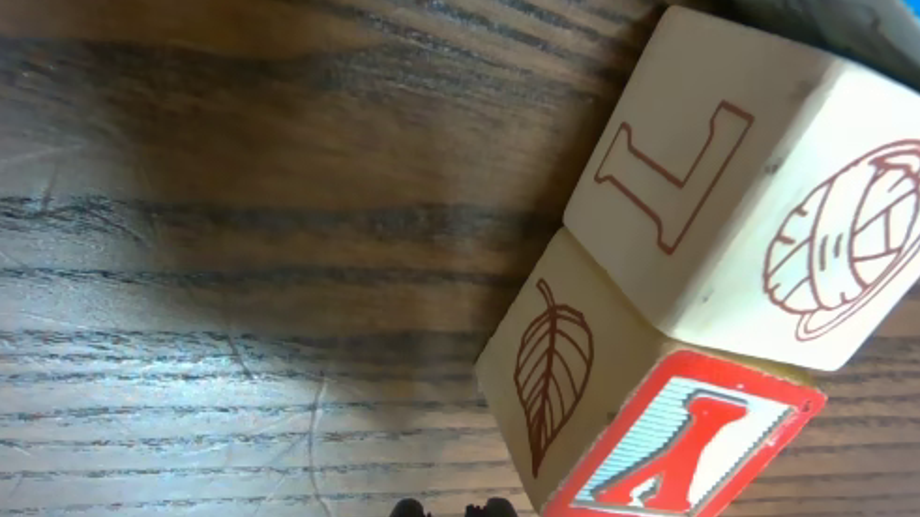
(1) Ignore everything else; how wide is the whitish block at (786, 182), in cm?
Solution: 3.9
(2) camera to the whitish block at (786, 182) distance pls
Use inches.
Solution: 2.2
